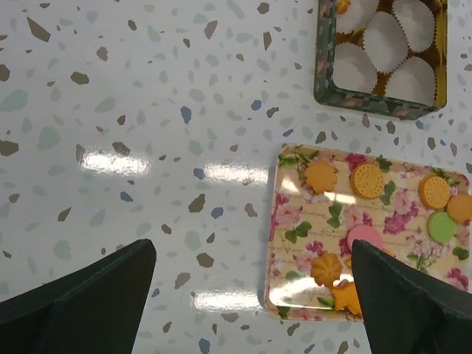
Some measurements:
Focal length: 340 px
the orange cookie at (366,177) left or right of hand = right
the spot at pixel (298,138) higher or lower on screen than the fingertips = higher
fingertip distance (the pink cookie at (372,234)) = 32.5 centimeters
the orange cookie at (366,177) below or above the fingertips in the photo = above
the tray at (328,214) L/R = right
